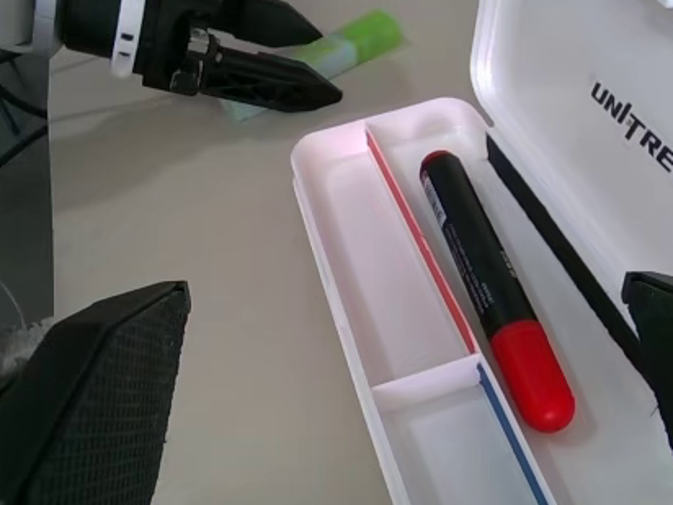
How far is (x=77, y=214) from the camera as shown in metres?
0.308

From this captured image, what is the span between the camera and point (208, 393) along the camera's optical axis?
0.233m

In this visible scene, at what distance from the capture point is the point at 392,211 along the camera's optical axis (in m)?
0.272

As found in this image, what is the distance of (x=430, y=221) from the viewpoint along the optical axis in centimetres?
26.4

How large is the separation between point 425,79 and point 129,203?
16.3 cm

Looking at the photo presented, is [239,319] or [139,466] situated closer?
[139,466]

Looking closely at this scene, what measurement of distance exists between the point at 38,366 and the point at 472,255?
0.593 ft

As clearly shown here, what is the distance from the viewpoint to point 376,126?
0.963ft

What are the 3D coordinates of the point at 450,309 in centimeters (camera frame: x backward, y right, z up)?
(-22.9, 4.1, -2.1)

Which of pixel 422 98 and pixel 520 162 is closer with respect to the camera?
pixel 520 162

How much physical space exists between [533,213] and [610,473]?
4.02 inches

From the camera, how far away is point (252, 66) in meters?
0.318

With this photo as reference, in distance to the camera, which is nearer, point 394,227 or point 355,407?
point 355,407

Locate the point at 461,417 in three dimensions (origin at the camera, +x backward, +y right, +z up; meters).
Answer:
(-0.208, 0.041, -0.054)

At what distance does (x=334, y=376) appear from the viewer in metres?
0.229

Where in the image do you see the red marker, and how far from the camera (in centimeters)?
[495,286], 21.9 centimeters

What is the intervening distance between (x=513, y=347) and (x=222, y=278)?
122 millimetres

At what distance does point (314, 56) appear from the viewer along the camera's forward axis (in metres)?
0.354
